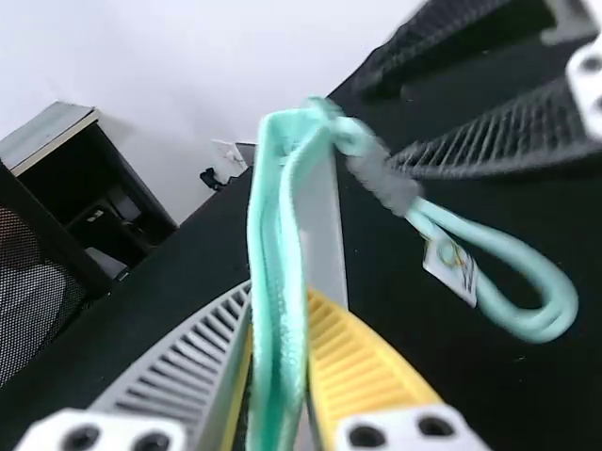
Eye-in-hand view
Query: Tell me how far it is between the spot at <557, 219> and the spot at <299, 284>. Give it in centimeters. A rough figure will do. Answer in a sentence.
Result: Measured point to point, the spot at <557, 219> and the spot at <299, 284> are 28 centimetres apart.
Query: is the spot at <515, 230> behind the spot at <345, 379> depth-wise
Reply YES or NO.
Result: YES
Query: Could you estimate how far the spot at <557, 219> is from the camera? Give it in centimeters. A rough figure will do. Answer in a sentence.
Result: The estimated depth of the spot at <557, 219> from the camera is 32 centimetres.
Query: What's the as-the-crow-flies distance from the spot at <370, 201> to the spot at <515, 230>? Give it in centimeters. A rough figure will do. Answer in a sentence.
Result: A string stretched from the spot at <370, 201> to the spot at <515, 230> would measure 15 centimetres.
